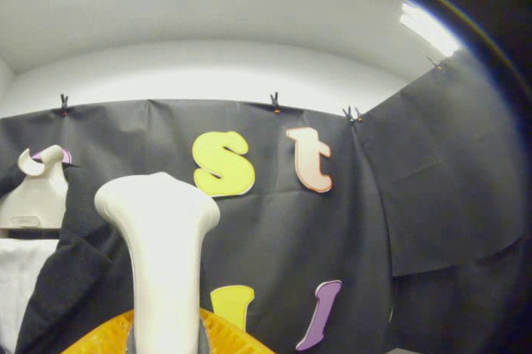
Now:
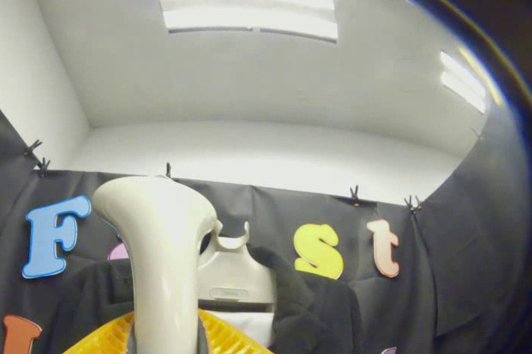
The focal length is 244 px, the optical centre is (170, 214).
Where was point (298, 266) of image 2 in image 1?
[197, 178]
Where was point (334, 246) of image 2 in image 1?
[243, 155]
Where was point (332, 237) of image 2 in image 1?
[241, 144]
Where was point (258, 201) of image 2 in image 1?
[155, 114]
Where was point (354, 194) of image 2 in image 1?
[274, 100]
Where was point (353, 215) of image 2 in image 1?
[270, 121]
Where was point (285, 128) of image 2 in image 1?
[211, 41]
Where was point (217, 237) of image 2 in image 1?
[20, 166]
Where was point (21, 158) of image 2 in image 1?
out of view
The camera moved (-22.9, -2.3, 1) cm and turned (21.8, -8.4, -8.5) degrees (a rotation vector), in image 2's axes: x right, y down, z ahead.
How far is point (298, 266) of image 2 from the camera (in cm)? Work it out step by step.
In image 1: (197, 178)
Lens distortion: too large to triangulate
Depth by eye ≈ 68.1 cm
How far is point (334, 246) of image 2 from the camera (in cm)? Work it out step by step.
In image 1: (243, 155)
Lens distortion: too large to triangulate
Depth by eye ≈ 71.1 cm
